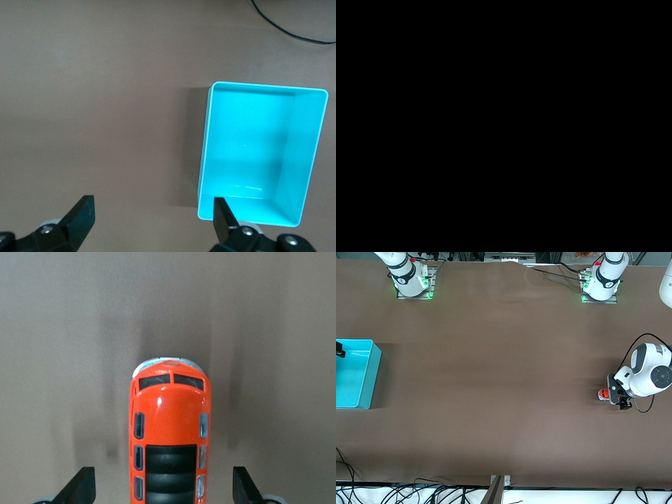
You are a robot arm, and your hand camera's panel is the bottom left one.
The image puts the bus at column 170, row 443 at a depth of 4.9 inches.
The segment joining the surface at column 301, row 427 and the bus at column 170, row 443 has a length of 4.7 inches.
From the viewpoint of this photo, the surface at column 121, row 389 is 6.6 inches away.
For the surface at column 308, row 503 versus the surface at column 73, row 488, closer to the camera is the surface at column 73, row 488.
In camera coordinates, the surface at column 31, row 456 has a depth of 6.8 inches.
